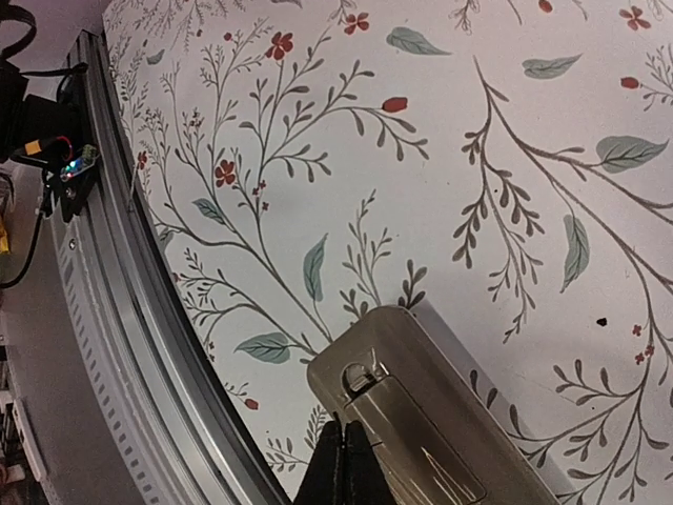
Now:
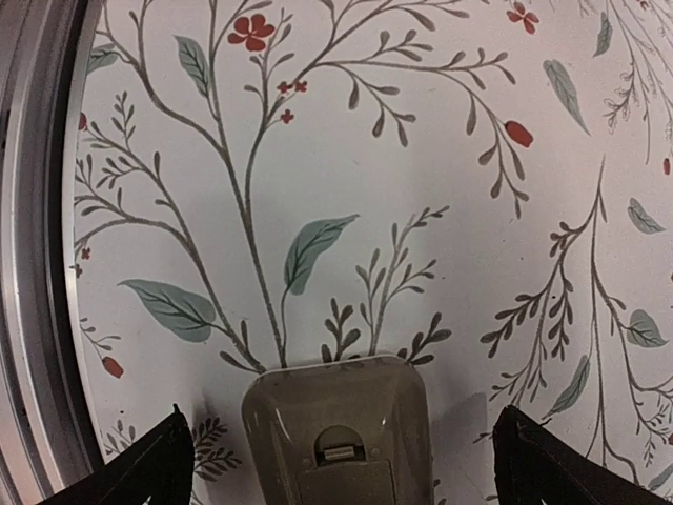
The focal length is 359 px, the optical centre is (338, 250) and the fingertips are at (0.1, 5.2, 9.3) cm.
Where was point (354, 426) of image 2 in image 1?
[357, 361]
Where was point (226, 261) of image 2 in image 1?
[277, 304]
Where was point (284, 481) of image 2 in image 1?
[339, 416]
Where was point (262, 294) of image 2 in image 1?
[303, 311]
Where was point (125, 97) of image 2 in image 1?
[189, 250]
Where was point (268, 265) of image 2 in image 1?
[298, 293]
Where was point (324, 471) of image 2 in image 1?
[358, 401]
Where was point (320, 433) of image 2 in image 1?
[342, 377]
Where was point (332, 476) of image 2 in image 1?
[364, 403]
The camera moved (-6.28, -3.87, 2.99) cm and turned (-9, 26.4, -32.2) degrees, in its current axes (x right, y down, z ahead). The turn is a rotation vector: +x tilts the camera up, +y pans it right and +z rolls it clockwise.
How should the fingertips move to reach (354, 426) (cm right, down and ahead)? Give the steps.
Same point in image 1: (357, 361)
Lens distortion: noticeable, but triangulation still works here
Corrected for the turn = (357, 361) rotated by (9, -26.4, 32.2) degrees = (140, 257)
Parallax in x = 140 - 354 = -214 px
Pixels from centre = 140 - 338 = -198 px
Depth = (focal length · move right - pixels from centre · move ahead) / parallax = (359 · (-6.28) - (-198) · 2.99) / (-214) = (-2254.52 - (-592.02)) / (-214) = -1662.5 / (-214) = 7.8 cm
Right of the camera ≈ 0.4 cm
Down from the camera ≈ 4.2 cm
Offset = (right, down, depth) - fingertips = (0.4, 4.2, 7.8) - (0.1, 5.2, 9.3) = (0.3, -1.0, -1.5) cm
Would closing now pinch that exact spot? maybe
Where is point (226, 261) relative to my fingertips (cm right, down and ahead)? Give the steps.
Same point in image 1: (277, 304)
Lens distortion: small
Corrected for the turn = (277, 304) rotated by (9, -26.4, 32.2) degrees = (78, 152)
Parallax in x = 78 - 226 = -148 px
Pixels from centre = 78 - 338 = -260 px
Depth = (focal length · move right - pixels from centre · move ahead) / parallax = (359 · (-6.28) - (-260) · 2.99) / (-148) = (-2254.52 - (-777.4)) / (-148) = -1477.12 / (-148) = 10.0 cm
Right of the camera = (x - centre x) · depth / focal length = (226 - 338) · 10.0 / 359 = -3.1 cm
Down from the camera = (y - centre y) · depth / focal length = (261 - 250) · 10.0 / 359 = 0.3 cm
Offset = (right, down, depth) - fingertips = (-3.1, 0.3, 10.0) - (0.1, 5.2, 9.3) = (-3.2, -4.9, 0.7) cm
Would closing now pinch that exact spot? no
